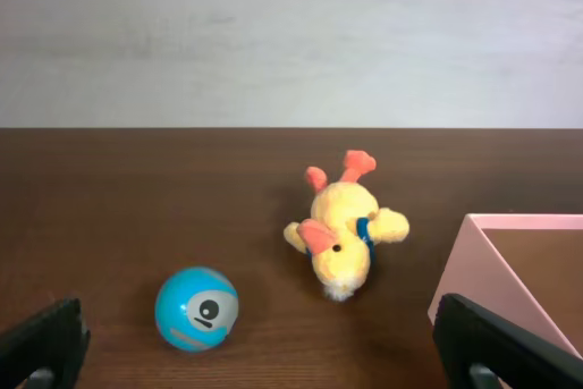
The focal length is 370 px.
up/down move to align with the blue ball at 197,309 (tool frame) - down: 0.105 m
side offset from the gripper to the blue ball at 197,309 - left: 0.043 m
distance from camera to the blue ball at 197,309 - 0.240 m
